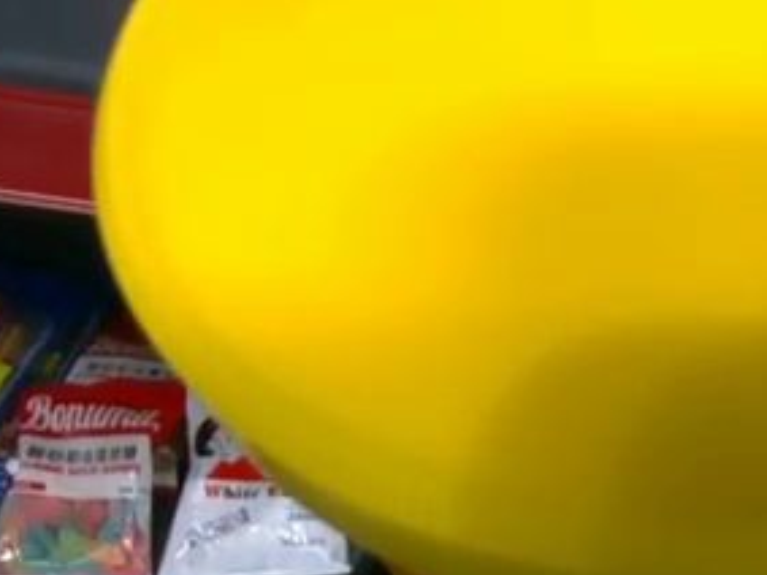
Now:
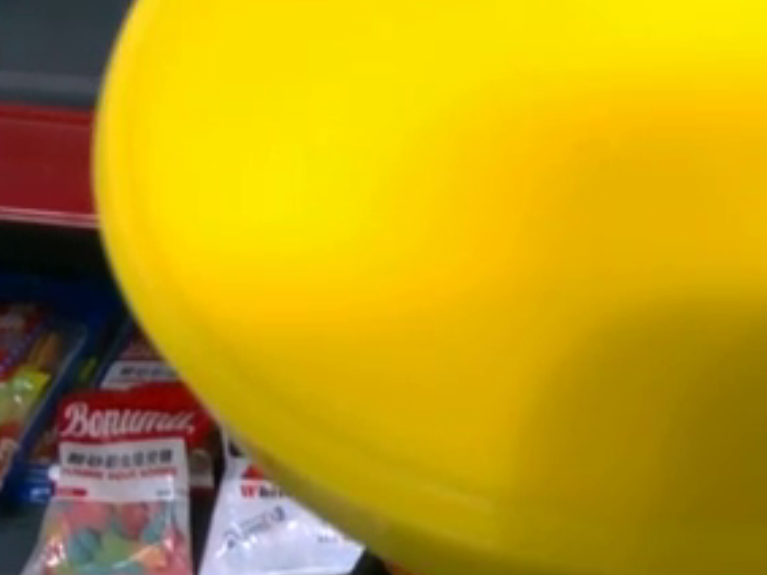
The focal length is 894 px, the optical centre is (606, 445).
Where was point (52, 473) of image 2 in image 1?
[10, 466]
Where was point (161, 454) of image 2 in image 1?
[124, 450]
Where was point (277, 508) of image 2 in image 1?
[242, 510]
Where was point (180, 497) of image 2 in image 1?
[142, 495]
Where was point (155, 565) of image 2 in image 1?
[113, 564]
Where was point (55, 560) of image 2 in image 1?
[9, 555]
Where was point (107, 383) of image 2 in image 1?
[71, 377]
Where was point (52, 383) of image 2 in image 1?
[14, 375]
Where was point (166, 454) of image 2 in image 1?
[130, 451]
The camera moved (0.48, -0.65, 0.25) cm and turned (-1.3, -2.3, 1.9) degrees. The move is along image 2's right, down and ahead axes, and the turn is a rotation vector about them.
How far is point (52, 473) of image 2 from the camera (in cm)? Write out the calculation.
In image 1: (10, 466)
Lens distortion: small
Corrected for the turn = (10, 466) rotated by (1.3, 2.3, -1.9) degrees = (61, 464)
Disparity in x = 61 - 52 = 9 px, too small to triangulate
Depth by eye ≈ 69.6 cm
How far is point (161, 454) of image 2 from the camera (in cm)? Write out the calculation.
In image 1: (124, 450)
Lens distortion: small
Corrected for the turn = (124, 450) rotated by (1.3, 2.3, -1.9) degrees = (169, 445)
Disparity in y = 445 - 454 = -9 px, too small to triangulate
Depth by eye ≈ 67.5 cm
